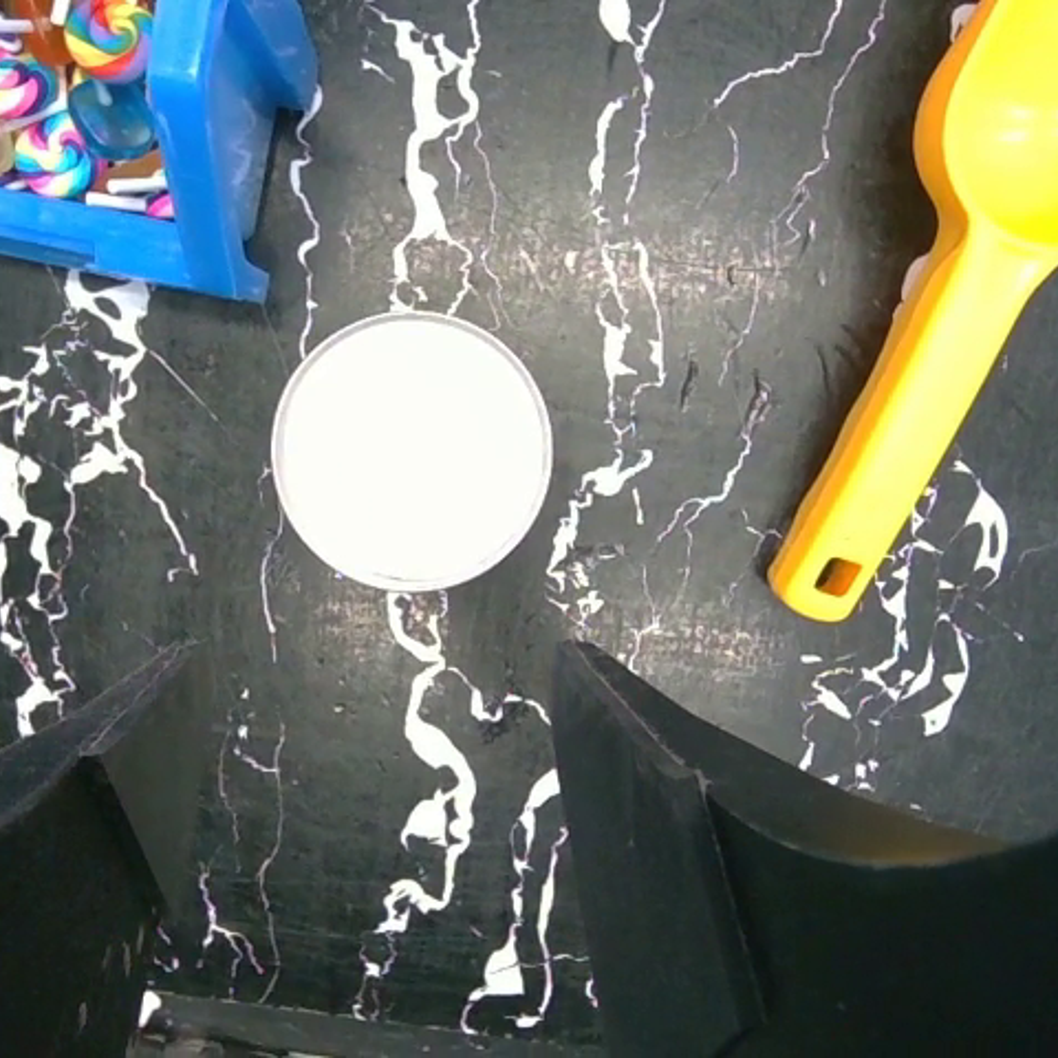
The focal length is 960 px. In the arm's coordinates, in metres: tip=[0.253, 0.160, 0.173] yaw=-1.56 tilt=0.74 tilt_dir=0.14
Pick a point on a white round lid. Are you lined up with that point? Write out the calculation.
White round lid: pixel (413, 428)
Spot straight below the gripper: (436, 531)
Error right in the image ≈ -0.007 m
Error up in the image ≈ 0.032 m
Image right, in the arm's axes = (cos(yaw), sin(yaw)) = (cos(-1.56), sin(-1.56)) = (0.011, -1.000)
Image up, in the arm's axes = (-sin(yaw), cos(yaw)) = (1.000, 0.011)
Move = error right × image right + error up × image up = -0.007 × (0.011, -1.000) + 0.032 × (1.000, 0.011) = (0.032, 0.007) m
New position = tip + move = (0.253, 0.160) + (0.032, 0.007) = (0.285, 0.167) m
Length of the move = √(0.032² + 0.007²) = 0.033 m
Lined up (within 0.02 m)? 0.033 ≥ 0.02, so no
